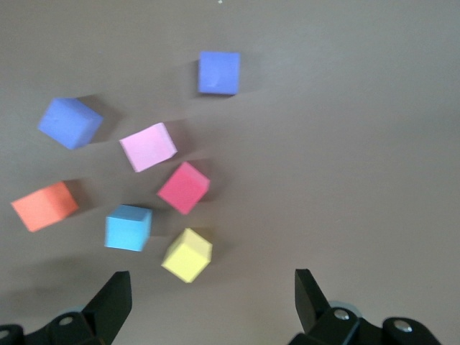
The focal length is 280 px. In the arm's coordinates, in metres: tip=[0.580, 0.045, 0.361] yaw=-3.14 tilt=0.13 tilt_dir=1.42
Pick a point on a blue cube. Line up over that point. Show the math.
Blue cube: at (72, 123)
Going straight down, the gripper lands at: (227, 159)
Offset right in the picture ~ -0.244 m
Offset up in the picture ~ 0.071 m
Picture right, in the arm's axes = (cos(yaw), sin(yaw)) = (cos(-3.14), sin(-3.14)) = (-1.000, -0.002)
Picture up, in the arm's axes = (-sin(yaw), cos(yaw)) = (0.002, -1.000)
Move = offset right * picture right + offset up * picture up = -0.244 * (-1.000, -0.002) + 0.071 * (0.002, -1.000) = (0.244, -0.071) m
Target = tip + move = (0.580, 0.045) + (0.244, -0.071) = (0.824, -0.026) m
Length of the move = sqrt(0.244**2 + (-0.071)**2) = 0.254 m
Lined up to begin with (within 0.02 m)? 0.254 >= 0.02, so no
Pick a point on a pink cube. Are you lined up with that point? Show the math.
Pink cube: at (187, 185)
Going straight down, the gripper lands at: (227, 159)
Offset right in the picture ~ -0.065 m
Offset up in the picture ~ -0.032 m
Picture right, in the arm's axes = (cos(yaw), sin(yaw)) = (cos(-3.14), sin(-3.14)) = (-1.000, -0.002)
Picture up, in the arm's axes = (-sin(yaw), cos(yaw)) = (0.002, -1.000)
Move = offset right * picture right + offset up * picture up = -0.065 * (-1.000, -0.002) + (-0.032) * (0.002, -1.000) = (0.065, 0.032) m
Target = tip + move = (0.580, 0.045) + (0.065, 0.032) = (0.645, 0.077) m
Length of the move = sqrt(0.065**2 + 0.032**2) = 0.072 m
Lined up (within 0.02 m)? 0.072 >= 0.02, so no
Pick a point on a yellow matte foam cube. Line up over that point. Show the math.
Yellow matte foam cube: at (187, 256)
Going straight down, the gripper lands at: (227, 159)
Offset right in the picture ~ -0.071 m
Offset up in the picture ~ -0.167 m
Picture right, in the arm's axes = (cos(yaw), sin(yaw)) = (cos(-3.14), sin(-3.14)) = (-1.000, -0.002)
Picture up, in the arm's axes = (-sin(yaw), cos(yaw)) = (0.002, -1.000)
Move = offset right * picture right + offset up * picture up = -0.071 * (-1.000, -0.002) + (-0.167) * (0.002, -1.000) = (0.071, 0.167) m
Target = tip + move = (0.580, 0.045) + (0.071, 0.167) = (0.651, 0.212) m
Length of the move = sqrt(0.071**2 + 0.167**2) = 0.181 m
Lined up to begin with (within 0.02 m)? 0.181 >= 0.02, so no
